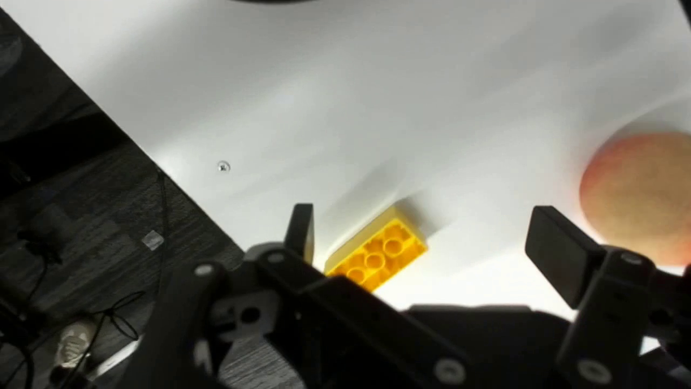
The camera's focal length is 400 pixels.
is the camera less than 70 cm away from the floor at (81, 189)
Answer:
No.
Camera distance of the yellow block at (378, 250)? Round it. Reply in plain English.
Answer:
The camera sees the yellow block at (378, 250) at a depth of 25 cm.
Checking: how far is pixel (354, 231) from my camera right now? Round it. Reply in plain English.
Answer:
The distance from the camera to pixel (354, 231) is 27 cm.
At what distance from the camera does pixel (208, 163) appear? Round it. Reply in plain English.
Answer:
The distance between the camera and pixel (208, 163) comes out to 25 cm.
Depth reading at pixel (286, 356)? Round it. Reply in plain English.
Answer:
Pixel (286, 356) appears at a camera distance of 11 cm.
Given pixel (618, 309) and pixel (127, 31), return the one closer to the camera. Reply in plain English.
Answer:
Comparing pixel (618, 309) and pixel (127, 31), the smaller distance from the camera belongs to pixel (618, 309).
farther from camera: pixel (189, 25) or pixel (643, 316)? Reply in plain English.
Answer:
Of the two, pixel (189, 25) and pixel (643, 316), the farther is pixel (189, 25).
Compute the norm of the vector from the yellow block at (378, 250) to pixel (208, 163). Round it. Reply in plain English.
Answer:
A string stretched from the yellow block at (378, 250) to pixel (208, 163) would measure 12 cm.
